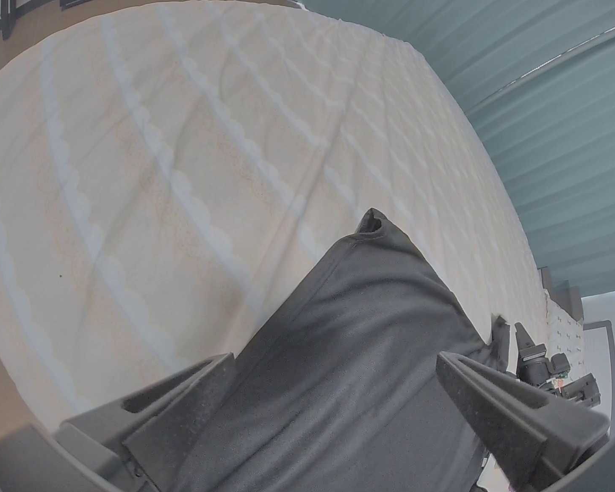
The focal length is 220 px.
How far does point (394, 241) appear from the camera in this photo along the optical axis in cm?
24.1

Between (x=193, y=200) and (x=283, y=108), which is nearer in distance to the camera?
(x=193, y=200)

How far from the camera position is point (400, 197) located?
0.973 feet

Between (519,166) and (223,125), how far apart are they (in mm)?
1603

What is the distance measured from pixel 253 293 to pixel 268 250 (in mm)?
38

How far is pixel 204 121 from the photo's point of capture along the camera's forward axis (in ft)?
0.620

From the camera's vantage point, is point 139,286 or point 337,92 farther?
point 337,92

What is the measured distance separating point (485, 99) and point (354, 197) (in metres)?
1.407

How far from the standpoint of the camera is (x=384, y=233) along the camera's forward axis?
9.27 inches

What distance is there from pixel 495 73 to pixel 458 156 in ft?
3.171

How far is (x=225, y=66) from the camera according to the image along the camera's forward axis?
218 mm

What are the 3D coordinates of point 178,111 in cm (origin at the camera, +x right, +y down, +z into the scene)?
(-12.6, -12.6, 17.7)

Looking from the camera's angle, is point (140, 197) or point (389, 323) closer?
point (140, 197)

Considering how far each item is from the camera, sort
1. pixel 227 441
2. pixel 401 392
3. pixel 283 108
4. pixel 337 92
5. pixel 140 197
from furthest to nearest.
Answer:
pixel 337 92 → pixel 283 108 → pixel 401 392 → pixel 140 197 → pixel 227 441

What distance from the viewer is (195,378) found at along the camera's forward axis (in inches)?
2.77

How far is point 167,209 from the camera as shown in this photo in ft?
0.512

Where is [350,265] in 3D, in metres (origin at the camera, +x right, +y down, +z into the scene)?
(0.042, 0.019, 0.212)

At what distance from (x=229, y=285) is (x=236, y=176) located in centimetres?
9.5

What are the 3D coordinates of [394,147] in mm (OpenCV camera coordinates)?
(143, -166, 334)

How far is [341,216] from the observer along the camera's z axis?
0.232 meters

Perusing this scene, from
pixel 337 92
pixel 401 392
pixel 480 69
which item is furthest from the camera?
pixel 480 69

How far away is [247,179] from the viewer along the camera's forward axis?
7.71 inches

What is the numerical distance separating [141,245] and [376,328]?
0.218 m
